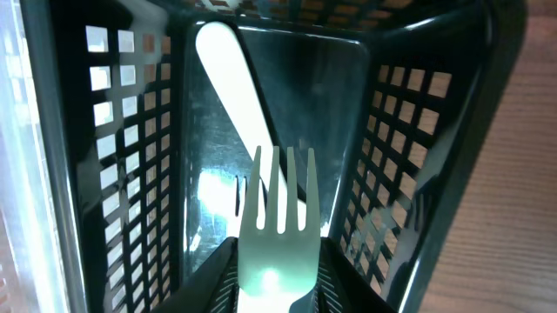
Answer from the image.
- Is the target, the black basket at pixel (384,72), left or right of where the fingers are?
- right
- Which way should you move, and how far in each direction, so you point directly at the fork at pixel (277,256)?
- right by 0.1 centimeters; up by 0.6 centimeters
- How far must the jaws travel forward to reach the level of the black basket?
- roughly 7.3 centimeters
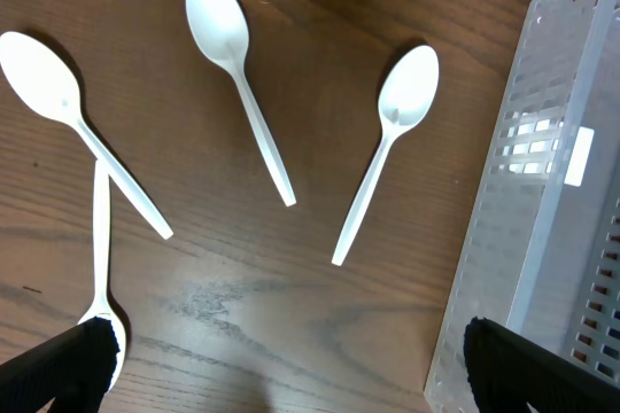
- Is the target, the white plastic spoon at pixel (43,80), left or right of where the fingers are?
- left
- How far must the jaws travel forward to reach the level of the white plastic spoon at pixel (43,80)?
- roughly 19.0 centimeters
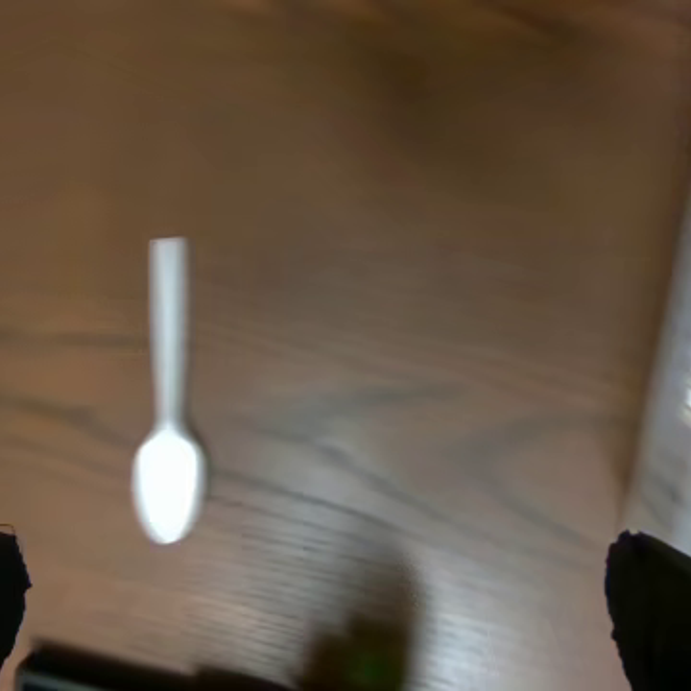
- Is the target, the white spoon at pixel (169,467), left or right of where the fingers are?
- left
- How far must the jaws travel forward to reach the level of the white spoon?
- roughly 22.1 centimeters
